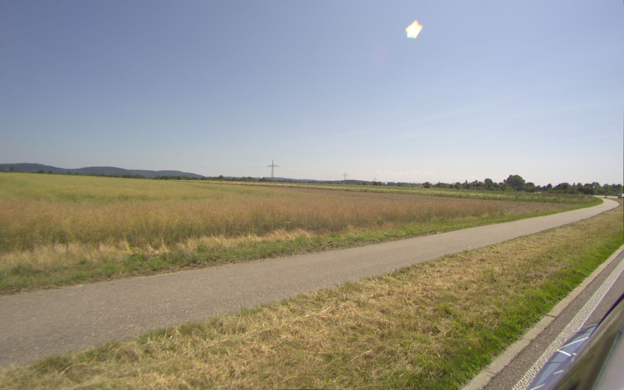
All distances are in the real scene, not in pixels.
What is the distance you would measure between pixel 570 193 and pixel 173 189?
79.2m

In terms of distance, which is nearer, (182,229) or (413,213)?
(182,229)

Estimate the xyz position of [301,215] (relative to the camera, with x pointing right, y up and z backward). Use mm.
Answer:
(-239, -857, -11837)

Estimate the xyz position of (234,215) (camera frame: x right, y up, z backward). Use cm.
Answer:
(-225, -71, -987)

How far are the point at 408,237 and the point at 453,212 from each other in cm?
842

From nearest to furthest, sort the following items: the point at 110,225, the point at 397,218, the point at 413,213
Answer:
the point at 110,225 → the point at 397,218 → the point at 413,213

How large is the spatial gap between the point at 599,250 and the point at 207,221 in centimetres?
1037

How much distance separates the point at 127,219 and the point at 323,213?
6683 millimetres

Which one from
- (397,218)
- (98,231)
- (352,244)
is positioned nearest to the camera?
(98,231)

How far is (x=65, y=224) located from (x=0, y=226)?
1.23 meters

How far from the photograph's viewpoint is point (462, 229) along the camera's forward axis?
15566 millimetres

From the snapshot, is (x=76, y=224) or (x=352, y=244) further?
(x=352, y=244)

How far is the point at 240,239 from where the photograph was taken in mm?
9740

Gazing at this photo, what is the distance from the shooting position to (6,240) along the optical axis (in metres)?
7.01

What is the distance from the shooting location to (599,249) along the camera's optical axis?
27.3 ft

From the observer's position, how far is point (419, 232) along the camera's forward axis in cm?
1374

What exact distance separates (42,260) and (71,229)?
135 cm

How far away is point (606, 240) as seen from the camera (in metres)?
9.86

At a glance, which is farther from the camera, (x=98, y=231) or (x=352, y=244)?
(x=352, y=244)

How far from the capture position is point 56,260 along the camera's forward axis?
22.5 ft

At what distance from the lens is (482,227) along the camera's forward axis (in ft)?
53.5

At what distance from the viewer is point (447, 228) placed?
15251mm

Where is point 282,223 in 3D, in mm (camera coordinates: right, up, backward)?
(-947, -1146, -11934)
